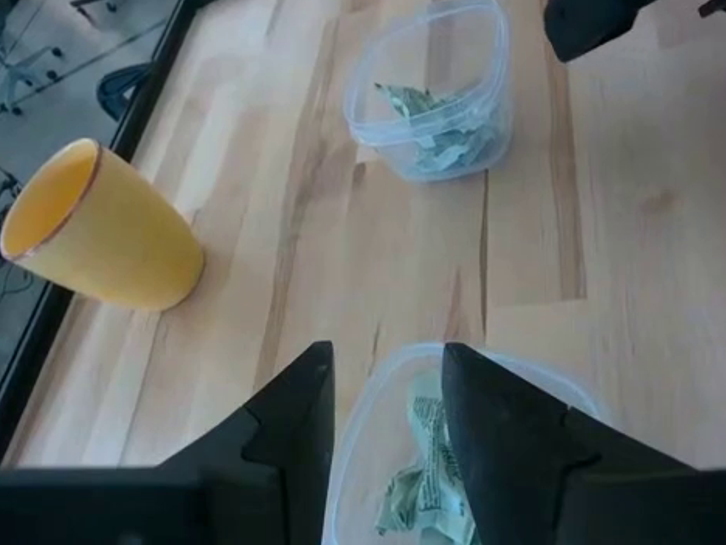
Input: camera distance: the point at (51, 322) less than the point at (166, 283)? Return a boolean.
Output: False
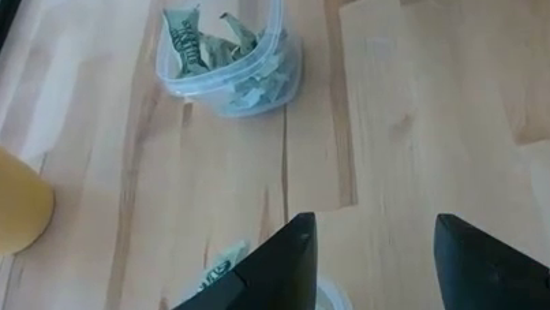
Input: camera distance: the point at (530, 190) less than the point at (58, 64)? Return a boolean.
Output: True
